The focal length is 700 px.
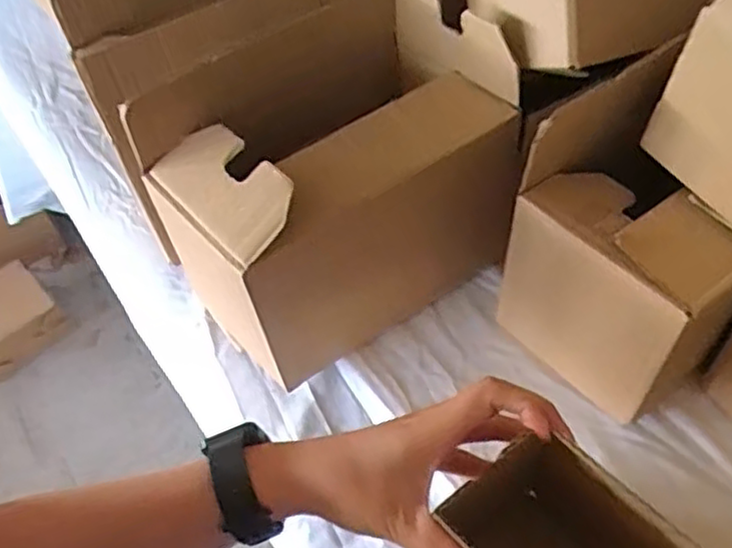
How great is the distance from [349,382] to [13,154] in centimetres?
86.2

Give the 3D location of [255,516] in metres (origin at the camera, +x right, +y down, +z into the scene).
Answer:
(-0.059, 0.129, 0.375)

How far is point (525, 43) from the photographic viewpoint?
47.4cm

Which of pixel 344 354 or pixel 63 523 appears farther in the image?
pixel 344 354

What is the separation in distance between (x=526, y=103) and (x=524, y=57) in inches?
1.33

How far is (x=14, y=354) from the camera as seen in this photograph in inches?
49.27

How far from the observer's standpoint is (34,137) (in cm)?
78.9

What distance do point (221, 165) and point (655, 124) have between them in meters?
0.284

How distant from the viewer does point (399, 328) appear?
1.880 feet

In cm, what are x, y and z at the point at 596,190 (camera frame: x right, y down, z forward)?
(15.2, -5.5, 46.2)

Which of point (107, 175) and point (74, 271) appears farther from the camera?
point (74, 271)

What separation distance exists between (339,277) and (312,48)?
0.568 ft

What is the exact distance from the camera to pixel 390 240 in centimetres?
49.9

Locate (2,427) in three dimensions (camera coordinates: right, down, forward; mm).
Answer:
(-670, 283, 1287)

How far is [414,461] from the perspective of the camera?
36.7cm

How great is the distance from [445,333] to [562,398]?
10.4cm

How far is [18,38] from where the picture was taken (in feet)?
2.698

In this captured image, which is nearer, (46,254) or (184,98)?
(184,98)

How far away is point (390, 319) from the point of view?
0.563m

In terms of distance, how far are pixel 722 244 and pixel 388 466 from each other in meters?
0.249

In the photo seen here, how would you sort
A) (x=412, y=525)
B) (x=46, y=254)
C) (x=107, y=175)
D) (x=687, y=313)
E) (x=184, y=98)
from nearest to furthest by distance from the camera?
(x=412, y=525) < (x=687, y=313) < (x=184, y=98) < (x=107, y=175) < (x=46, y=254)

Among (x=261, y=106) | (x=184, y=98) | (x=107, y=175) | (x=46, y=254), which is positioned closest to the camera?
(x=184, y=98)

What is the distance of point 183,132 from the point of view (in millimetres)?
477
